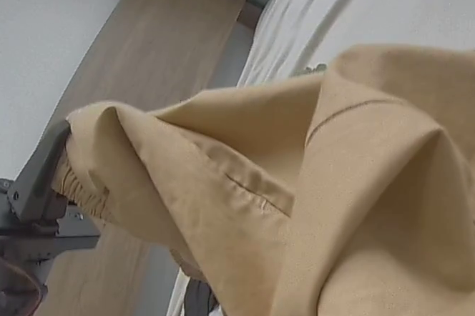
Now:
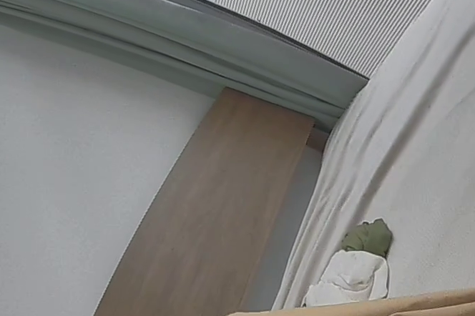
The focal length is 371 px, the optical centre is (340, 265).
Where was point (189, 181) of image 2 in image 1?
[113, 52]
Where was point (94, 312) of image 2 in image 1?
hidden
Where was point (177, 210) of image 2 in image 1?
[100, 82]
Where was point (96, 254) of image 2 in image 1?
[14, 133]
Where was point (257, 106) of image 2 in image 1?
out of view
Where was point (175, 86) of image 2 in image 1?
out of view
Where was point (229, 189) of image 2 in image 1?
[156, 60]
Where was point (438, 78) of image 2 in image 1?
out of view
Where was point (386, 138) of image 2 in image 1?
out of view
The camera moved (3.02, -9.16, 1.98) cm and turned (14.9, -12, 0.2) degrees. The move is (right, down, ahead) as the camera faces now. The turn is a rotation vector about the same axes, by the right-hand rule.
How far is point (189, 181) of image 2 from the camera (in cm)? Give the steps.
Match in image 1: (113, 52)
Lens distortion: too large to triangulate
Estimated depth ≈ 116.2 cm
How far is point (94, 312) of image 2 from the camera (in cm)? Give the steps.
Match in image 1: hidden, so can't triangulate
Estimated depth ≈ 92.5 cm
